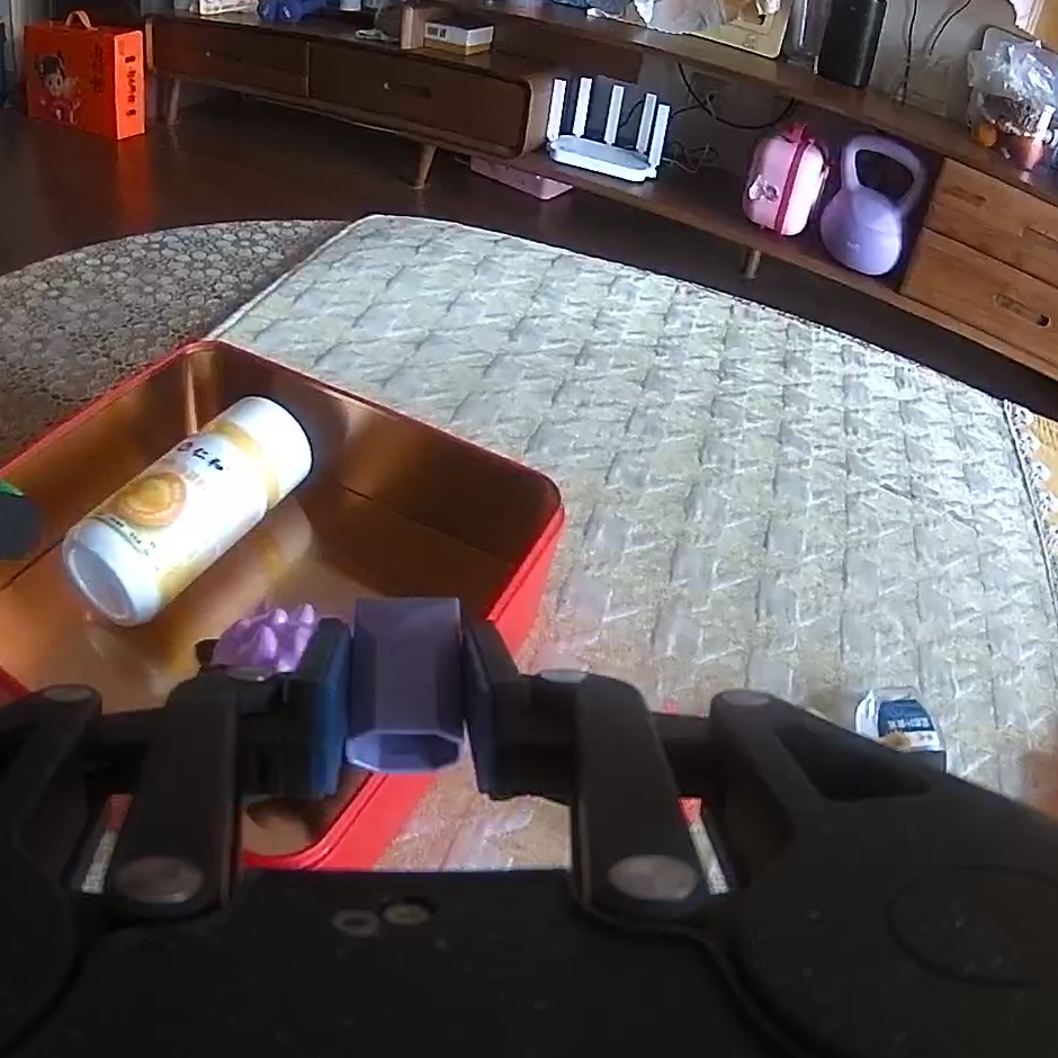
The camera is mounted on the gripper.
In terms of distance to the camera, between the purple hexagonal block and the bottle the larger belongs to the bottle.
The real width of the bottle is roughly 0.045 m.
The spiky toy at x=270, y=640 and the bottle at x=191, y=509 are 0.072 m apart.
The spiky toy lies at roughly 0.249 m from the camera.
